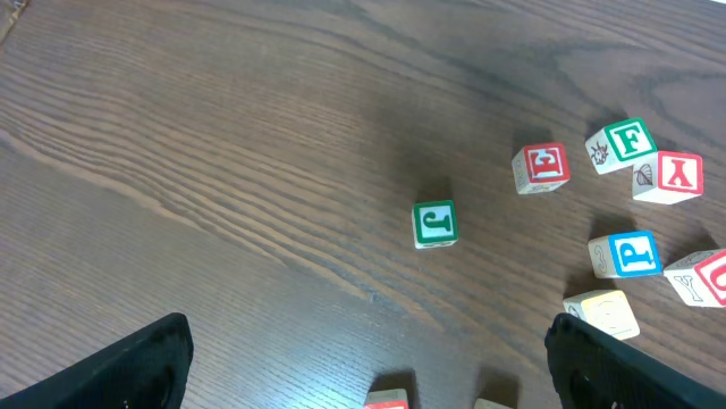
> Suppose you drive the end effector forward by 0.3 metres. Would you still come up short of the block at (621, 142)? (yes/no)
No
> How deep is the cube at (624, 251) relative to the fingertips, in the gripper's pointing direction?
Approximately 0.144 metres
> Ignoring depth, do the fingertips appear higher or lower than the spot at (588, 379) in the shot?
Higher
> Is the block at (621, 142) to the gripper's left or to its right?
Right
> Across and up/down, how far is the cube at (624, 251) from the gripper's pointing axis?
0.181 metres to the right and 0.069 metres down
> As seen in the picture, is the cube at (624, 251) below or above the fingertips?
Above
